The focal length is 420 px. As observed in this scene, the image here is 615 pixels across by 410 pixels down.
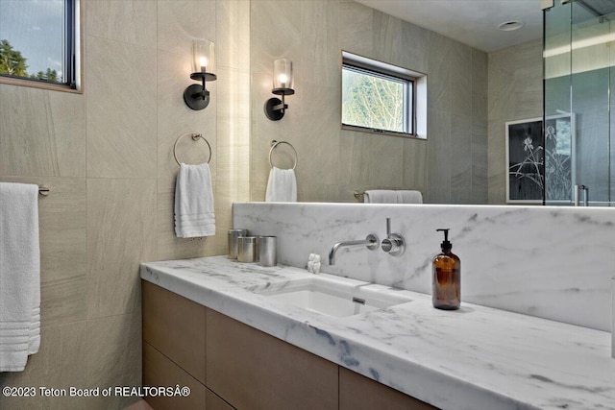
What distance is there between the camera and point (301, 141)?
6.16ft

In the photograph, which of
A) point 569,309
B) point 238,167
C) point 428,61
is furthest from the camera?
point 238,167

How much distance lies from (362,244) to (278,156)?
76 centimetres

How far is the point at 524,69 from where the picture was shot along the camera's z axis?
0.97 meters

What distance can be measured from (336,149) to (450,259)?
72cm

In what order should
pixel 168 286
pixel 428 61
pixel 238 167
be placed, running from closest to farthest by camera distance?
1. pixel 428 61
2. pixel 168 286
3. pixel 238 167

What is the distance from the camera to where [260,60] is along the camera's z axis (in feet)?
6.84

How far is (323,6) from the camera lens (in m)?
1.78

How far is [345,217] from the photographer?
1559mm

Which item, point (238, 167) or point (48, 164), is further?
point (238, 167)

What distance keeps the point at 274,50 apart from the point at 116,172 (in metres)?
0.92

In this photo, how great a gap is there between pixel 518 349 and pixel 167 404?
138 centimetres

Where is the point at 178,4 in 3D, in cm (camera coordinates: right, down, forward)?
(-61, -94, 199)

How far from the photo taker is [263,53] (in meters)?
2.08

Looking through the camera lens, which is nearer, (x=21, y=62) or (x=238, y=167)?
(x=21, y=62)

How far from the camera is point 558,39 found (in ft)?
2.99

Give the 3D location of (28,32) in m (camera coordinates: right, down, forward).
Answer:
(-1.09, -0.68, 1.66)

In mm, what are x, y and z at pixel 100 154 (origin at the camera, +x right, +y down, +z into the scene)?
(-867, -213, 1778)

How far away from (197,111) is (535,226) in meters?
1.57

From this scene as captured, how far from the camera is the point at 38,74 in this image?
1.67 meters

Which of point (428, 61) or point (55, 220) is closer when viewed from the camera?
point (428, 61)

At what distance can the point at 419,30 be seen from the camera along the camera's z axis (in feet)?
4.04

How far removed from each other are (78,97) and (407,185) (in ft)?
4.45
